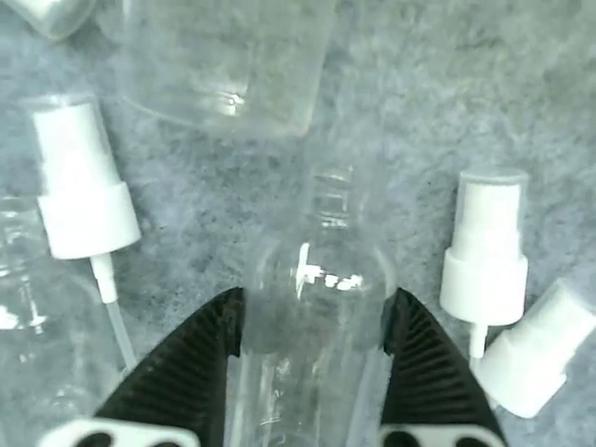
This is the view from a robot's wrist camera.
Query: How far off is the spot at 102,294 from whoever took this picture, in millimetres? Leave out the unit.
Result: 124
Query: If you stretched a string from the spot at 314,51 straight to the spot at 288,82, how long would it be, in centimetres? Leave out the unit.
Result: 1.0
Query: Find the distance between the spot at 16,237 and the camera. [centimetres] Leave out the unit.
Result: 13.5
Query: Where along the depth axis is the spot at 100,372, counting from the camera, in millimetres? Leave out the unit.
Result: 156
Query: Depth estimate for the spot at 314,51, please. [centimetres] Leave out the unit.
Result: 11.0
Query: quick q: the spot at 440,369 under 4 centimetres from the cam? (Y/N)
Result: N
